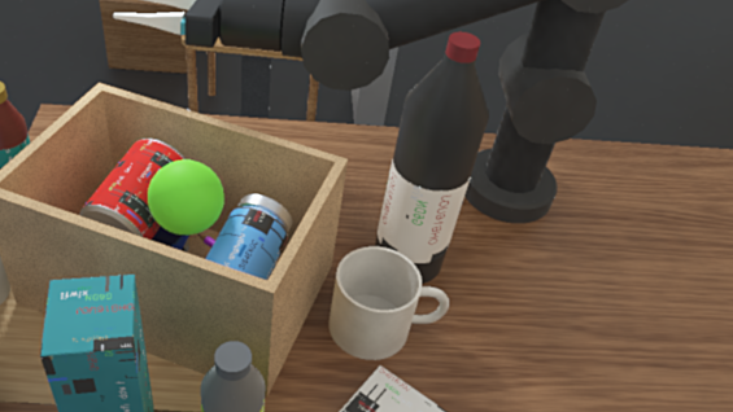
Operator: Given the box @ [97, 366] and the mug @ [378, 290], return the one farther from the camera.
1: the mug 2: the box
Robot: 1: the mug
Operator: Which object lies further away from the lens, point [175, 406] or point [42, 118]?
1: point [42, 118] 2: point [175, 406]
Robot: 1: point [42, 118]
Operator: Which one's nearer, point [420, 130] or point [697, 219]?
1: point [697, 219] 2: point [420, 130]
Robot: 2: point [420, 130]
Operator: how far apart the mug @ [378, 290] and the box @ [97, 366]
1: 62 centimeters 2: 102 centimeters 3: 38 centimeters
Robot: 3: 38 centimeters
